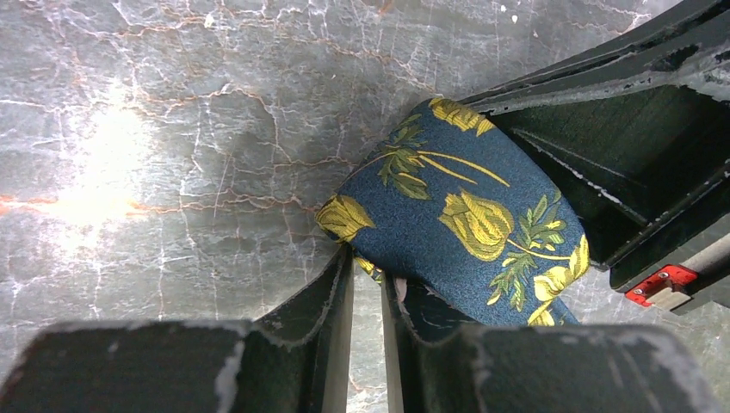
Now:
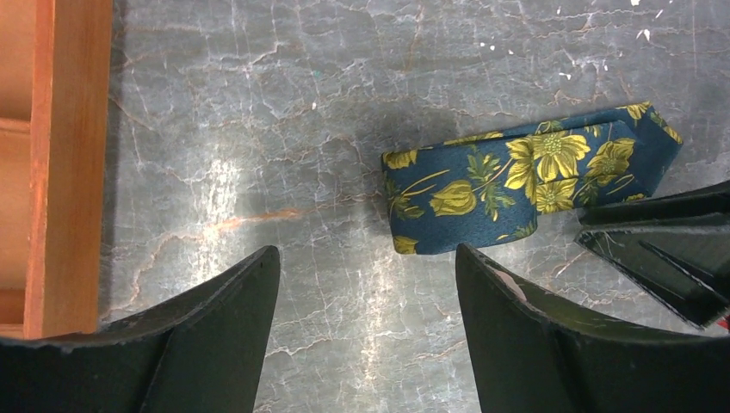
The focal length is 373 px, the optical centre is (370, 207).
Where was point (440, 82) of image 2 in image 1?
[431, 46]
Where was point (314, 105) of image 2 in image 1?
[209, 20]
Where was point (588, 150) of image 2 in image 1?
hidden
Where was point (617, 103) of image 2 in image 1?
hidden
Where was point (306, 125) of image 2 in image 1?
[187, 53]
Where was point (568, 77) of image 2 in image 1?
hidden
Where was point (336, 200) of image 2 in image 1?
[219, 200]
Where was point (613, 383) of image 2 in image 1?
on the gripper
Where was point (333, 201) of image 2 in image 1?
[214, 200]
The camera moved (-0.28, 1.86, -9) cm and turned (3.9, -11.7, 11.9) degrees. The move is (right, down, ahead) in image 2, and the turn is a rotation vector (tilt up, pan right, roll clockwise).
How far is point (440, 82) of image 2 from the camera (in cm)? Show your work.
In image 1: (431, 46)
Lens distortion: small
Corrected for the turn = (431, 46) rotated by (-3.9, 11.7, -11.9) degrees = (476, 51)
Disparity in x = 476 − 440 = 36 px
Pixels from centre = 476 − 370 = 106 px
Depth = (focal length × move right − pixels from centre × move ahead) ÷ disparity = (373 × (-0.28) − 106 × (-9)) ÷ 36 = (-104.44 − (-954)) ÷ 36 = 849.56 ÷ 36 = 23.6 cm
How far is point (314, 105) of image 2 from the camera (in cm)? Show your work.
In image 1: (209, 20)
Lens distortion: small
Corrected for the turn = (209, 20) rotated by (-3.9, 11.7, -11.9) degrees = (267, 88)
Disparity in x = 267 − 314 = -47 px
Pixels from centre = 267 − 370 = -103 px
Depth = (focal length × move right − pixels from centre × move ahead) ÷ disparity = (373 × (-0.28) − (-103) × (-9)) ÷ (-47) = (-104.44 − 927) ÷ (-47) = -1031.44 ÷ (-47) = 21.9 cm
